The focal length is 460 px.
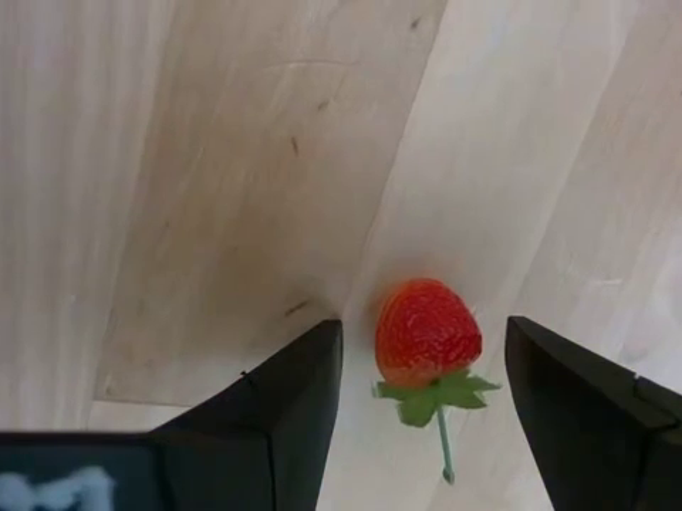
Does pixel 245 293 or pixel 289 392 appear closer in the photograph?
pixel 289 392

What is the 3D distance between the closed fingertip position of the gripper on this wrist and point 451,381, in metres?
0.015

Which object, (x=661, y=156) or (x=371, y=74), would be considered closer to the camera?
(x=371, y=74)

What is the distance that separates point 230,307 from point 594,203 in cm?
9.0

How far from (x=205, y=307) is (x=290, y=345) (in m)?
0.019

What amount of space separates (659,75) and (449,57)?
0.056 meters

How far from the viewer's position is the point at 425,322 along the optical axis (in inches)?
3.70

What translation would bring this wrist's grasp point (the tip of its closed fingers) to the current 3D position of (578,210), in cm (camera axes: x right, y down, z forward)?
(3.9, -3.0, 0.1)

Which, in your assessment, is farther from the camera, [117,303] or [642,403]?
[117,303]

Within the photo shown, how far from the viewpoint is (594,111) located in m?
0.101

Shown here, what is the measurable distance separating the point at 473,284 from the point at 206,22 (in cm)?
7.7

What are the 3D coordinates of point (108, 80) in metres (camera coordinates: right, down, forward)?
(-0.037, -0.028, 0.076)

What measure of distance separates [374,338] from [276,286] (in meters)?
0.026

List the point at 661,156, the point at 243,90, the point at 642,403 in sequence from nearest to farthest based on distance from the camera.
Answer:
1. the point at 642,403
2. the point at 243,90
3. the point at 661,156

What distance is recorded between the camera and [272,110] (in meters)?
0.084

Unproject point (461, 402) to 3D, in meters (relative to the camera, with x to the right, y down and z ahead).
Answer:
(0.025, 0.031, 0.095)

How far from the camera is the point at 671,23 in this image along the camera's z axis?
9.9cm

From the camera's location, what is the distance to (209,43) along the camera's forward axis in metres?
0.078

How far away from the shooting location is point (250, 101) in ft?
0.271

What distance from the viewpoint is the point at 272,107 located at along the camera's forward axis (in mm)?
84

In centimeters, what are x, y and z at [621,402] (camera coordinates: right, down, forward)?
(3.9, 2.1, 6.1)

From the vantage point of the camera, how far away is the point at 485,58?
0.298 ft

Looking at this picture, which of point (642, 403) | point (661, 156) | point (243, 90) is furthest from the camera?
point (661, 156)

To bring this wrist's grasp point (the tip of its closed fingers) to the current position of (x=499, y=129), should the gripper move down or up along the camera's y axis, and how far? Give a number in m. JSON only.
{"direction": "up", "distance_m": 0.046}

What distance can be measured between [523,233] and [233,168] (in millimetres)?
67

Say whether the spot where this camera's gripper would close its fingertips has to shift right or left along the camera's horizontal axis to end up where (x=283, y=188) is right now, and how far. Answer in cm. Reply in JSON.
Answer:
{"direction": "left", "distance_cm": 3.0}

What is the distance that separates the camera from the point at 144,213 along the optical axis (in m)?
0.084
